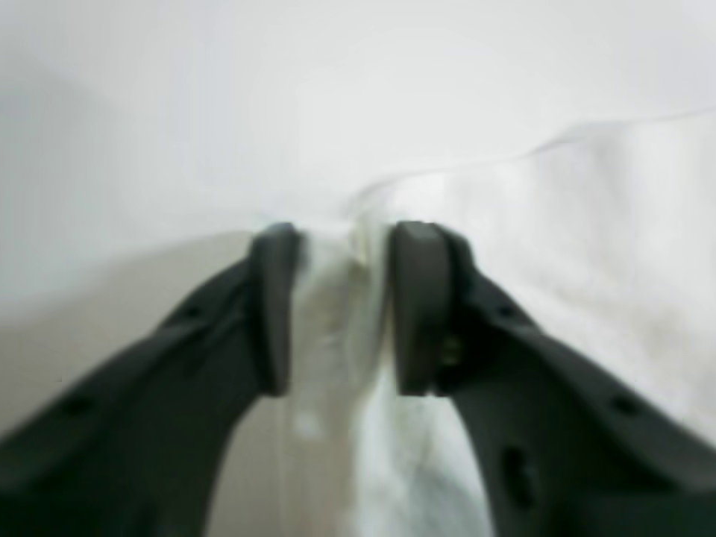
viewer distance to the t-shirt at (617, 262) - 112 millimeters.
the surface at (594, 211) z distance from camera - 113 millimeters.
real distance the surface at (107, 177) to the t-shirt at (617, 262) - 150 millimeters.
depth to the surface at (107, 177) - 122 millimeters.
